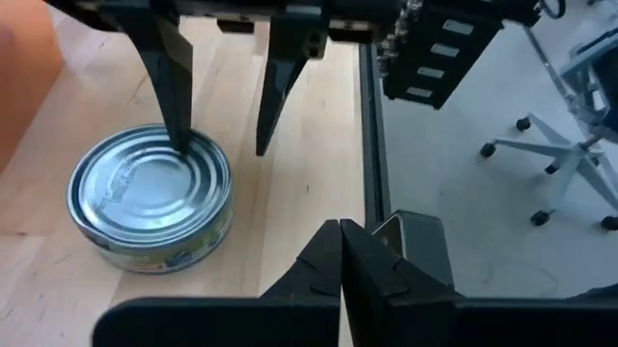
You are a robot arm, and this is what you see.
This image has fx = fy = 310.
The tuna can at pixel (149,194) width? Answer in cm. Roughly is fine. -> Roughly 8 cm.
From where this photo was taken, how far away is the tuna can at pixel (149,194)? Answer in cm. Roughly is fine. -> Close to 16 cm.
